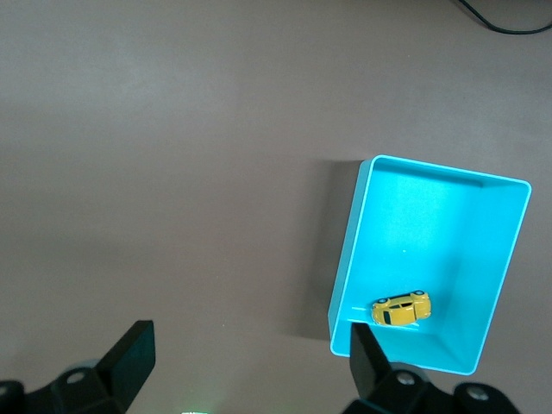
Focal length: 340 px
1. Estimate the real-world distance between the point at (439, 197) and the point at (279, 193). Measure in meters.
I get 0.281 m.
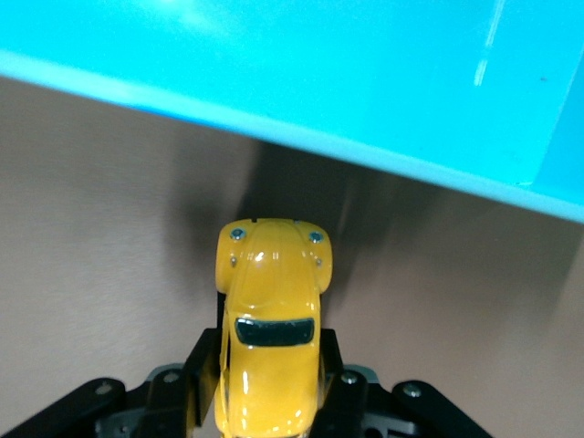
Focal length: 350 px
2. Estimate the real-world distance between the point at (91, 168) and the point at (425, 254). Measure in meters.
I get 0.168 m.
